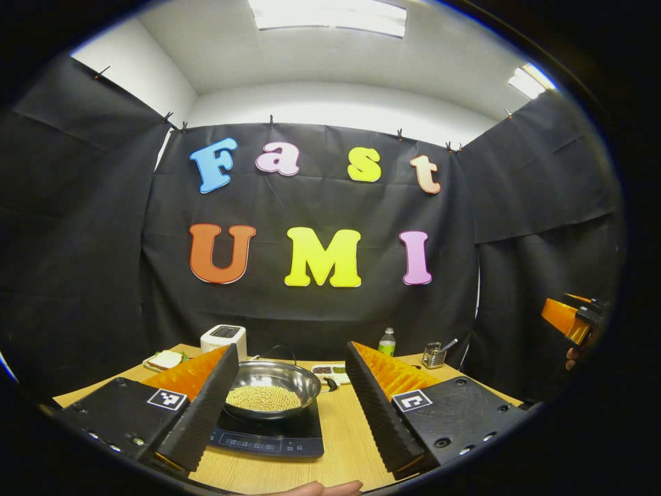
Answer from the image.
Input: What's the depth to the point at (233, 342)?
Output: 0.554 metres, roughly.
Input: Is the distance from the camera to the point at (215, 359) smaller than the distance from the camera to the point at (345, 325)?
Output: yes
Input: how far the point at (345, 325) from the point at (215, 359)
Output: Around 0.864 metres, point to point.
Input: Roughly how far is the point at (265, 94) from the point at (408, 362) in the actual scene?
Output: 2.258 metres or so.
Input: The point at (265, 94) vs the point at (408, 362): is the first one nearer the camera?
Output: no
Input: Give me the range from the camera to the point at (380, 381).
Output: 0.091 metres from the camera.
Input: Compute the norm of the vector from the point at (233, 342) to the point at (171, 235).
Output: Straight line: 0.664 metres.
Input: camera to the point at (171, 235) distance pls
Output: 0.837 metres or so.
